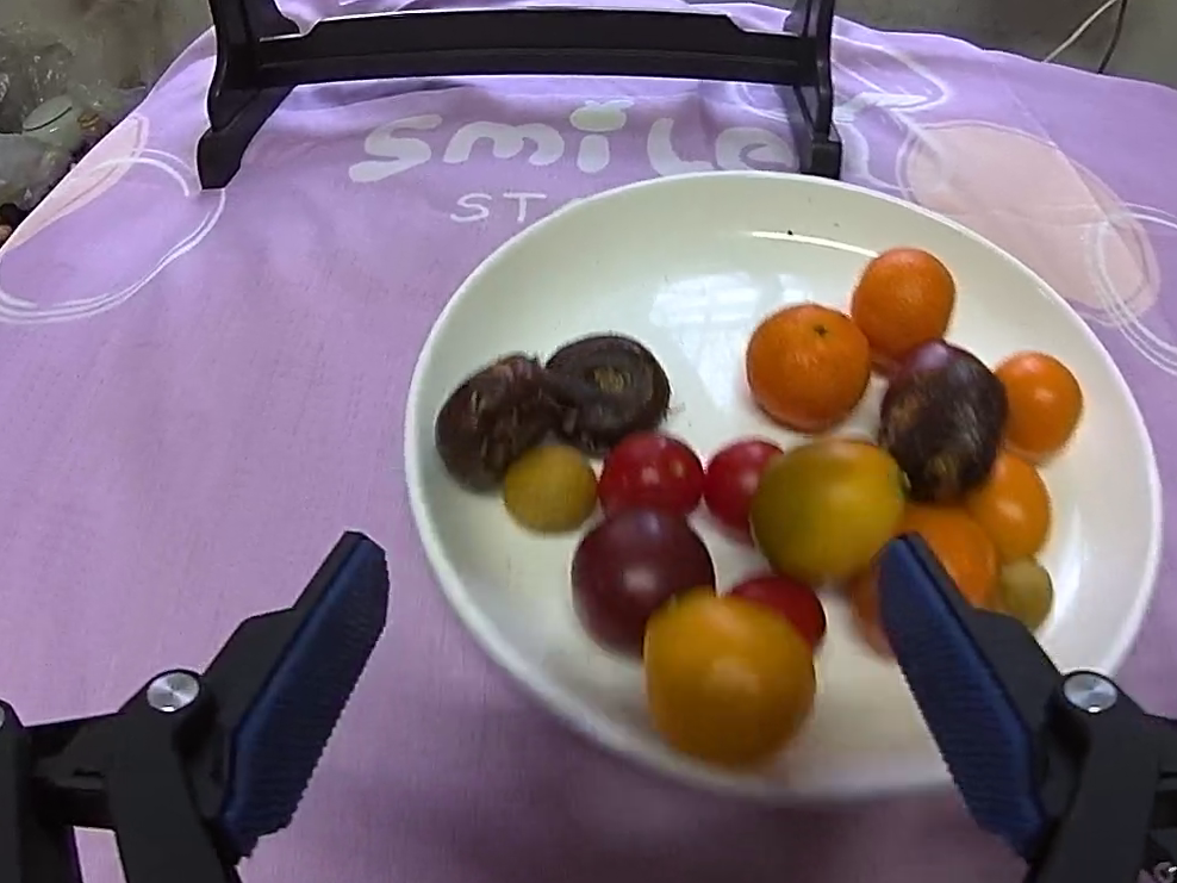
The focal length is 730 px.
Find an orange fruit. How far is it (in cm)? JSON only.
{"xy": [809, 361], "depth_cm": 23.7}
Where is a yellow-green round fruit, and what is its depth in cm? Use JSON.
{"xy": [552, 480], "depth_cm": 21.2}
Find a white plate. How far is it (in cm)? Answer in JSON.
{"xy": [677, 265], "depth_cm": 30.5}
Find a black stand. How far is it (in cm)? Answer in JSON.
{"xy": [267, 55], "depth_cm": 38.9}
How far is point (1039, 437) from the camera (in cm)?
22.7
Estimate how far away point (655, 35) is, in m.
0.391
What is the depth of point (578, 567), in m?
0.184
